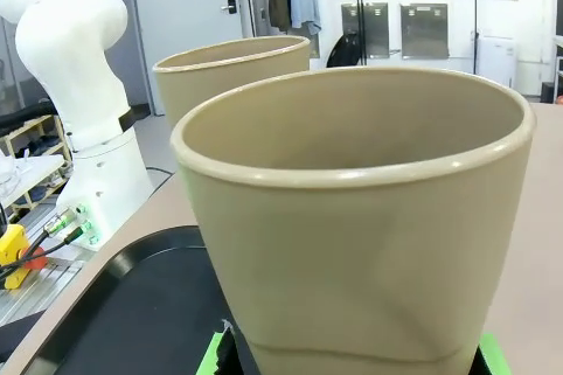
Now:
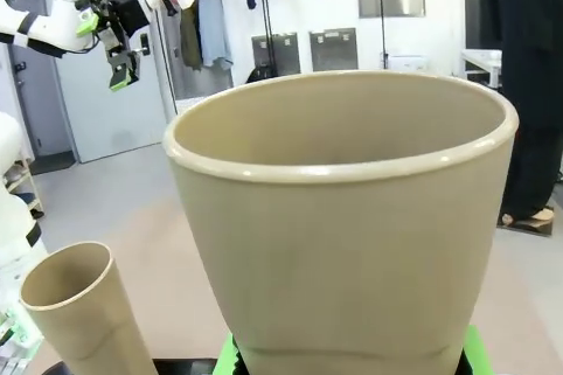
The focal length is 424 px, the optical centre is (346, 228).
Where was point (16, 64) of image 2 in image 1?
hidden
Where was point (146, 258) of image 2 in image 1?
hidden
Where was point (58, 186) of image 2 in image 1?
hidden
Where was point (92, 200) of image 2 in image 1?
[167, 150]
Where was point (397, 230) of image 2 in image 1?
moved
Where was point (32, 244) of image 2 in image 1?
[124, 129]
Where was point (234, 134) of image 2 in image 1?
moved
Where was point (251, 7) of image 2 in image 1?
out of view
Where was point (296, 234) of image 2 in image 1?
moved
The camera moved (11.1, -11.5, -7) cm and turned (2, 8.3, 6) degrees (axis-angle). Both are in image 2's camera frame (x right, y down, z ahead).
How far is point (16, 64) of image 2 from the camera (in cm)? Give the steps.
Same point in image 1: hidden, so can't triangulate
Depth ~ 344.4 cm
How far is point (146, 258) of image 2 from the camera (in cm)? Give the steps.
Same point in image 1: hidden, so can't triangulate
Depth ~ 57.5 cm
